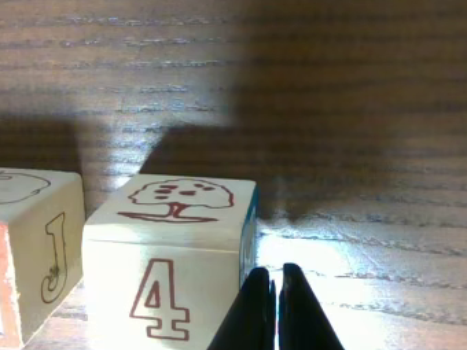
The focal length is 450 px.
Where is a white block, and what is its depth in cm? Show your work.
Location: (169, 234)
Edge pixels: (87, 279), (239, 283)
Span in the image = √((239 - 87)² + (283 - 279)²) = 152 px
Physical span ≈ 3.0 cm
Depth = focal length × physical span / span in the image = 450 × 3.0 / 152 = 8.9 cm
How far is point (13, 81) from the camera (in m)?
0.11
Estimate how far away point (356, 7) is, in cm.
9.9
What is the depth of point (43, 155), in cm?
11.3
